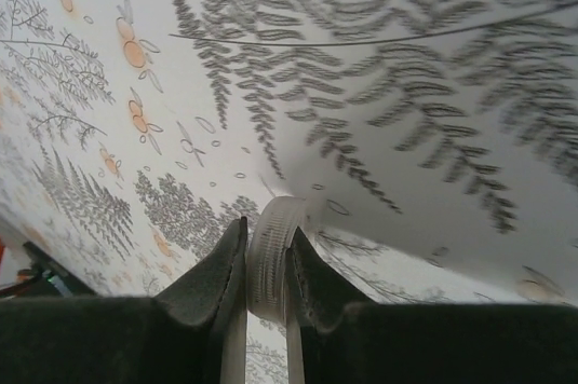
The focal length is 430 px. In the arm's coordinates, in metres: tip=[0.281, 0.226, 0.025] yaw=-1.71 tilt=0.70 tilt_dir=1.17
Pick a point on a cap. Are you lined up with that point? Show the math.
Cap: pixel (273, 242)
Spot straight below the gripper: (290, 210)
Offset right in the image ≈ 0.012 m, ignoring height (the point only appears left of the landing spot because of the viewpoint)
Offset up in the image ≈ 0.013 m, ignoring height (the point only appears below the landing spot because of the viewpoint)
Image right, in the arm's axes = (cos(yaw), sin(yaw)) = (cos(-1.71), sin(-1.71)) = (-0.139, -0.990)
Image up, in the arm's axes = (-sin(yaw), cos(yaw)) = (0.990, -0.139)
Move = offset right × image right + offset up × image up = 0.012 × (-0.139, -0.990) + 0.013 × (0.990, -0.139) = (0.011, -0.014) m
New position = tip + move = (0.281, 0.226) + (0.011, -0.014) = (0.292, 0.212) m
Length of the move = √(0.011² + (-0.014)²) = 0.018 m
Lined up (within 0.02 m)? 0.018 < 0.02, so yes
